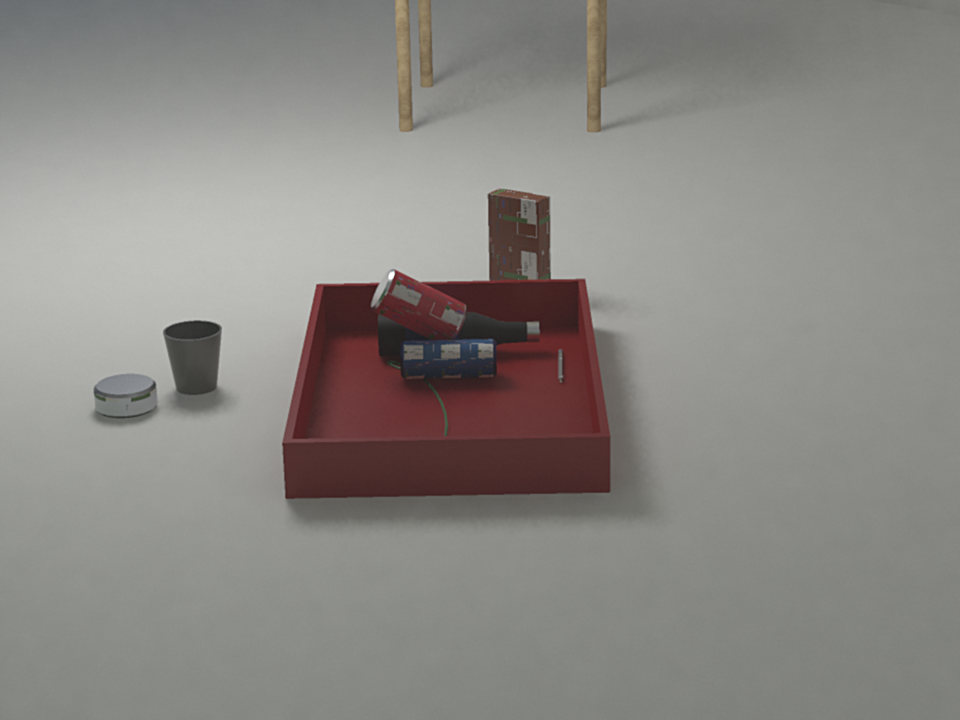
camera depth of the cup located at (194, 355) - 2.87 meters
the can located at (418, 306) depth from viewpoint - 2.90 meters
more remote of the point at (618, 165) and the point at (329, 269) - The point at (618, 165)
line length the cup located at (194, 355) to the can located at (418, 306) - 0.32 meters
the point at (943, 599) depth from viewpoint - 2.29 meters
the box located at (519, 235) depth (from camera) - 3.21 meters
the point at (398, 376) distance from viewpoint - 2.94 meters
